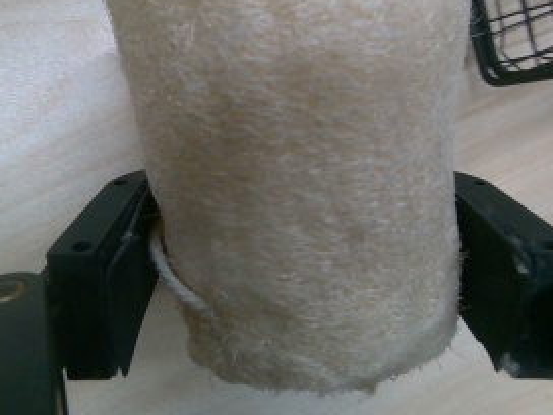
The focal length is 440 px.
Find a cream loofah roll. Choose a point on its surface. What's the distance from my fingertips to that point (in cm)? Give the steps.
Where the fingertips would meet: at (289, 200), depth: about 11.4 cm
Cream loofah roll: at (291, 25), depth: about 5.5 cm
Ahead = object depth - fingertip depth = 5.5 - 11.4 = -5.9 cm
Right of the fingertips: about -0.5 cm
Down from the fingertips: about -2.6 cm
Straight-line distance = sqrt(ahead^2 + right^2 + down^2) = sqrt((-5.9)^2 + (-0.5)^2 + (-2.6)^2) = 6.5 cm
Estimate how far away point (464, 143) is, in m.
0.15
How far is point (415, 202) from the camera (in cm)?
6.6
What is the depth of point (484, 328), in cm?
7.9
